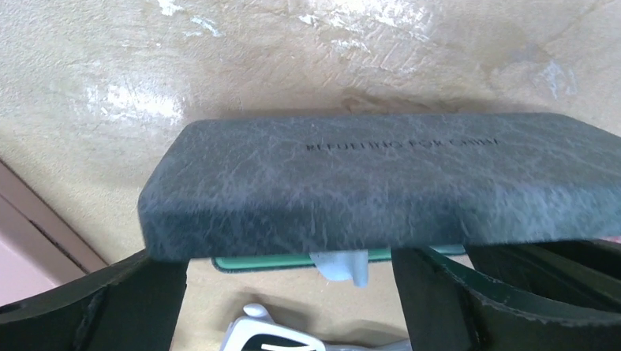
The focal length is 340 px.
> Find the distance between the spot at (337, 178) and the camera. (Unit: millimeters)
92 millimeters
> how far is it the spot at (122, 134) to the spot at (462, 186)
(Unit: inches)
5.6 inches
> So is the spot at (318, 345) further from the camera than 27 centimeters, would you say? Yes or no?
no
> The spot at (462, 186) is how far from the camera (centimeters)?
8.8 centimeters
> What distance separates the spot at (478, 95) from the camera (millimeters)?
161 millimeters
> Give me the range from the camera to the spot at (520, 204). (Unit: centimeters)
8.7 centimeters
